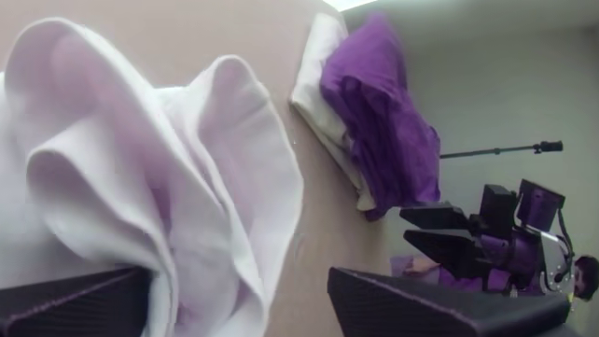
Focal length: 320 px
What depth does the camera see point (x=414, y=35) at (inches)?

The estimated depth of point (x=414, y=35) from the camera is 59.3 in.

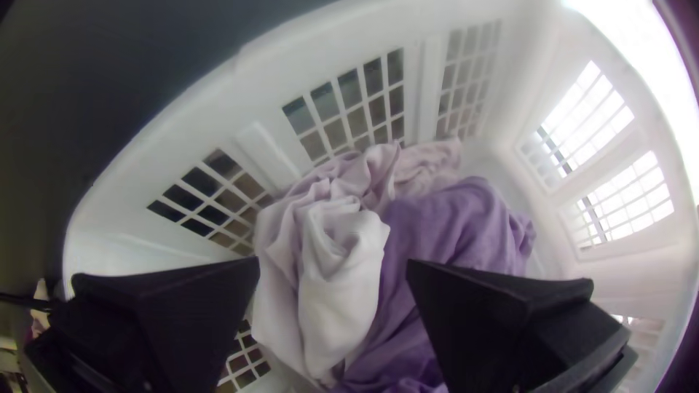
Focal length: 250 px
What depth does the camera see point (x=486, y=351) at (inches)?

The estimated depth of point (x=486, y=351) from the camera is 2.1 in.

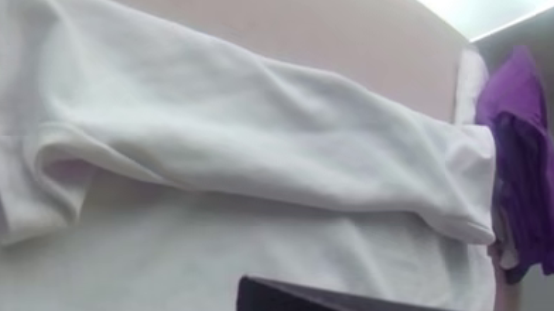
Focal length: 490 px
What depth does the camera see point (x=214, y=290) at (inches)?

The estimated depth of point (x=214, y=290) from the camera is 10.5 in.

